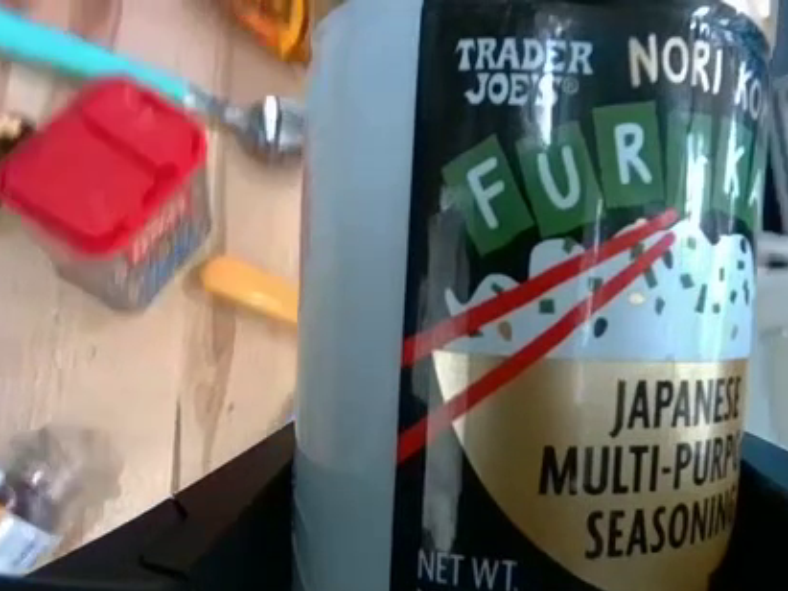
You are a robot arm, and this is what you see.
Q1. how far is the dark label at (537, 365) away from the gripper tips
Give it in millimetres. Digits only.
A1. 50

